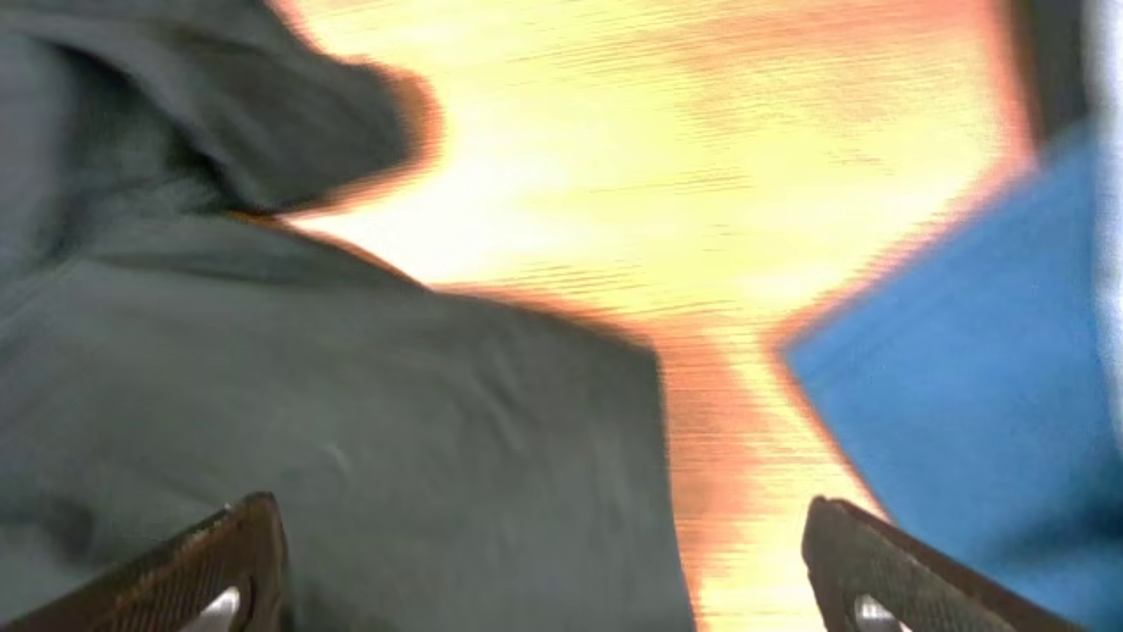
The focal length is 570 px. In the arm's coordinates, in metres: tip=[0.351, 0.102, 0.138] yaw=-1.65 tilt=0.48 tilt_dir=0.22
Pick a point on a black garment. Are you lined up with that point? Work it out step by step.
Black garment: pixel (232, 366)
Going straight down, the gripper lands at: (610, 407)
Error right in the picture ~ -0.178 m
Error up in the picture ~ 0.014 m
Picture right, in the arm's axes = (cos(yaw), sin(yaw)) = (cos(-1.65), sin(-1.65)) = (-0.079, -0.997)
Picture up, in the arm's axes = (-sin(yaw), cos(yaw)) = (0.997, -0.079)
Move = error right * picture right + error up * picture up = -0.178 * (-0.079, -0.997) + 0.014 * (0.997, -0.079) = (0.028, 0.176) m
New position = tip + move = (0.351, 0.102) + (0.028, 0.176) = (0.379, 0.278) m
Distance to move = sqrt(0.028**2 + 0.176**2) = 0.178 m
Lined up (within 0.02 m)? 0.178 >= 0.02, so no
